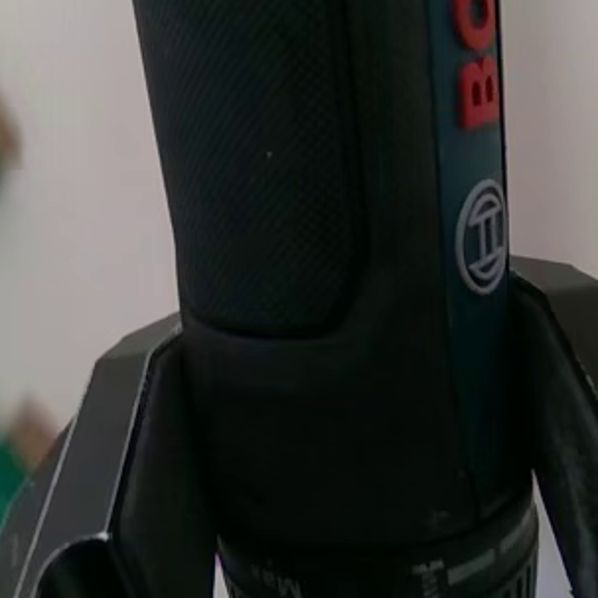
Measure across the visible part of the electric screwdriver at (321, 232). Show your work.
Physical size ≈ 3.2 cm
Endpoints: (176, 242), (505, 220)
Apparent size = sqrt((505 - 176)^2 + (242 - 220)^2) = 330 px
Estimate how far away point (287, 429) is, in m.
0.074
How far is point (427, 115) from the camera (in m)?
0.066
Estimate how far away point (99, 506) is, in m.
0.062
